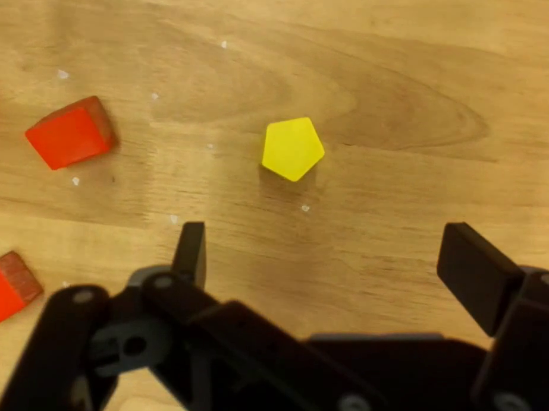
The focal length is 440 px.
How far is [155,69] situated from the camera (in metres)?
0.288

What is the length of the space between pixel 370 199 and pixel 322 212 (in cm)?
3.5

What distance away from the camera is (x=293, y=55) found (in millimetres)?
293

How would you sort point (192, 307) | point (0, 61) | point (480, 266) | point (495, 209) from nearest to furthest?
point (192, 307) → point (480, 266) → point (0, 61) → point (495, 209)

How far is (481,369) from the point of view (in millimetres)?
79

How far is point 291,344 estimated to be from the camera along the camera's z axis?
0.279 ft

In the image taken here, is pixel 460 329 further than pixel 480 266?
Yes

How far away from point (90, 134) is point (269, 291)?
0.163 metres

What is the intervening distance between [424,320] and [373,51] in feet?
0.647

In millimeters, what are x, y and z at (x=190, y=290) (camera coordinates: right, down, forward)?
(-21, 21, 109)

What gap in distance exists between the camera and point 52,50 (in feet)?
0.920

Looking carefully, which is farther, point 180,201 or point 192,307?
point 180,201

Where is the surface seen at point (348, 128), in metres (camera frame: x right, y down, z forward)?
(0.050, -0.053, 0.303)

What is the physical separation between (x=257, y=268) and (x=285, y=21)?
17.0 cm

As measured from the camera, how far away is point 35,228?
0.972 ft

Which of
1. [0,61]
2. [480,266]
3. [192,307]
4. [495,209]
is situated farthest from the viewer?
[495,209]

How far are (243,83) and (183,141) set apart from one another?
57mm

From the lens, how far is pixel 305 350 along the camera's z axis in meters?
0.082

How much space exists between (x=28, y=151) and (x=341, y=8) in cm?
23.2

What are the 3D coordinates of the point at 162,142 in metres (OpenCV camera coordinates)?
(-0.077, -0.043, 0.296)

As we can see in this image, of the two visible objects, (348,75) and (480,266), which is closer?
(480,266)

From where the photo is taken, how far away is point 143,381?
319 millimetres

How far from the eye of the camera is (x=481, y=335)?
0.337 meters
